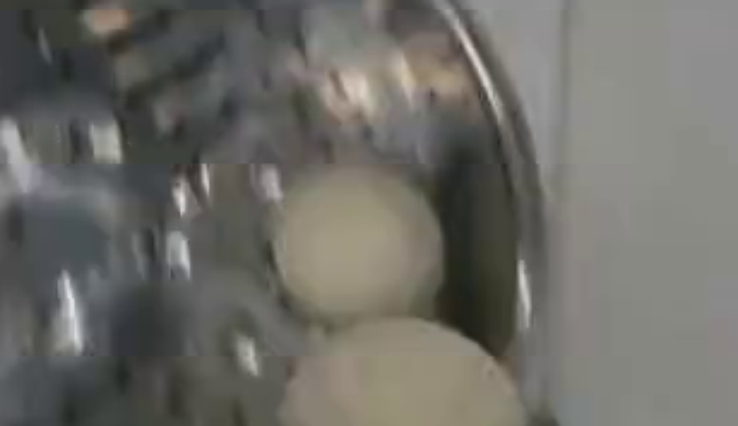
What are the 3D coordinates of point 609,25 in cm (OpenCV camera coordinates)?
(18.5, -14.4, 61.6)

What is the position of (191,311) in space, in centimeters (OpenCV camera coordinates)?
(-7.4, 4.1, 32.4)

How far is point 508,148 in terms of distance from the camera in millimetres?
323

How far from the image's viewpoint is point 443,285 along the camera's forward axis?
1.115 feet

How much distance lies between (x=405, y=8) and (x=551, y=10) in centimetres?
35.6

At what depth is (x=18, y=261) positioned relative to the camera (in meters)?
0.30

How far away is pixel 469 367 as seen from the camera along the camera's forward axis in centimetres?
19.4

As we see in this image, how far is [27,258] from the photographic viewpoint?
30.2 centimetres

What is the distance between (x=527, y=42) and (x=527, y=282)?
14.67 inches

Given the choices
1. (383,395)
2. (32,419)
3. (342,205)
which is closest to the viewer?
(383,395)

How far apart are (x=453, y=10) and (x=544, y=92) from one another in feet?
1.05

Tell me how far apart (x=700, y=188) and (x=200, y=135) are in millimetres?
327

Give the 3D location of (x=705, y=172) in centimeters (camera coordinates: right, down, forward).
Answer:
(21.5, -2.6, 50.2)

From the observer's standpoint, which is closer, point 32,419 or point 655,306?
point 32,419

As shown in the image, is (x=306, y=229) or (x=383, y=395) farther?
(x=306, y=229)

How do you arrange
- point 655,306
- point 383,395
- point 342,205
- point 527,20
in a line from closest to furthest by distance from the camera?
point 383,395 → point 342,205 → point 655,306 → point 527,20

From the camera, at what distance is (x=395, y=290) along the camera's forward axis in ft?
1.05

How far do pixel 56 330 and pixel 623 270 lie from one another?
0.39 metres

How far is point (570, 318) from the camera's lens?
0.58 meters

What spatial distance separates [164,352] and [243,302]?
4.0 cm

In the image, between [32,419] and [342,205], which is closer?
[32,419]

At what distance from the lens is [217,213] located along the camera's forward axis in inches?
13.34

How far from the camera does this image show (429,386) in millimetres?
187
